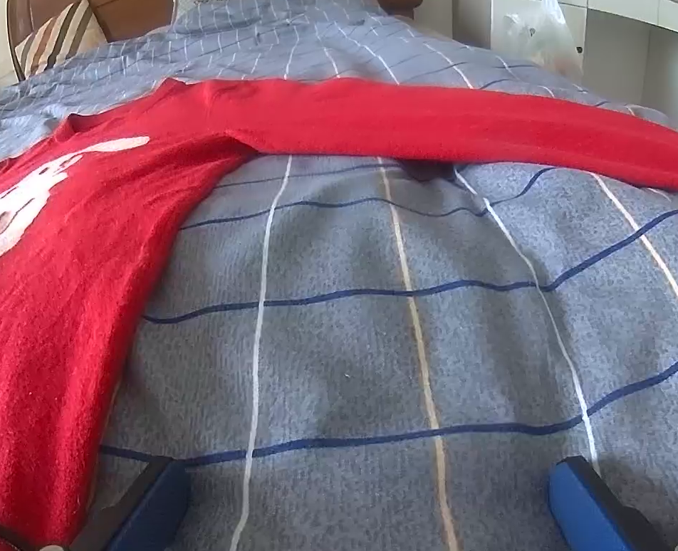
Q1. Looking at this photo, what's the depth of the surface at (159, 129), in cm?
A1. 31.2

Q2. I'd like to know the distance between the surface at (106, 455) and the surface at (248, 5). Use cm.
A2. 148.1

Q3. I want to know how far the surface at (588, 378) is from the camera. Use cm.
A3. 10.9

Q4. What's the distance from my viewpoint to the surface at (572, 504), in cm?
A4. 7.7

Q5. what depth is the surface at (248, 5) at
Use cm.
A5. 122.3

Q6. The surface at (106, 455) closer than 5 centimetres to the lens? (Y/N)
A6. N

